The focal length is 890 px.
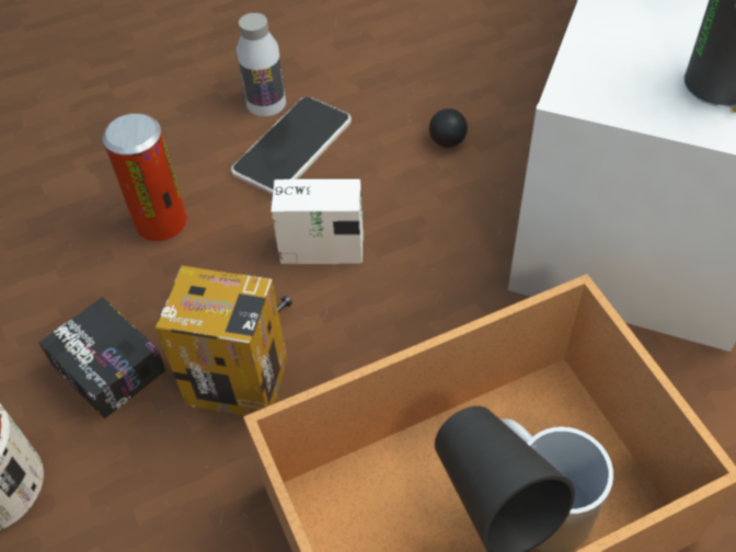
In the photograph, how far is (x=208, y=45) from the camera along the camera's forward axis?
1108 mm

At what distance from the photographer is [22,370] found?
83.0cm

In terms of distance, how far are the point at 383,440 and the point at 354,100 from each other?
44.1 cm

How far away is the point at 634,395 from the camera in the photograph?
70.9cm

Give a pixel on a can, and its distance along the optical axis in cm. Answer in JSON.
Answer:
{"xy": [146, 176], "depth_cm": 83.9}

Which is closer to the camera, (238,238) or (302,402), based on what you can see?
(302,402)

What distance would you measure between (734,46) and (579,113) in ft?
0.386

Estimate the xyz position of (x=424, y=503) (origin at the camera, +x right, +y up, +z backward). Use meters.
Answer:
(0.047, -0.188, -0.735)

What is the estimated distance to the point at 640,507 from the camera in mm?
725

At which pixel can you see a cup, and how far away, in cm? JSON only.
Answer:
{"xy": [497, 475], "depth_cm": 59.5}

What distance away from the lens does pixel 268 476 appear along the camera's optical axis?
0.633 metres

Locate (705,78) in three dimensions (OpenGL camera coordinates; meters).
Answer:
(0.253, 0.148, -0.657)

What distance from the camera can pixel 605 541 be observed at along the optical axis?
0.591 metres

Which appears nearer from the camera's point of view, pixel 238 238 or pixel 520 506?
pixel 520 506

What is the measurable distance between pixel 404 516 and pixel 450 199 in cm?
35.5

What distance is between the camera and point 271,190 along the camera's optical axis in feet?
3.107

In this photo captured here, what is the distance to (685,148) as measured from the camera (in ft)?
2.149

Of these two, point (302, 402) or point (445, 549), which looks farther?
point (445, 549)

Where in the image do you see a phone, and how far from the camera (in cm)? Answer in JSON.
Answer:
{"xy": [291, 144], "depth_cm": 98.7}

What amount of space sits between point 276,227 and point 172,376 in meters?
0.169
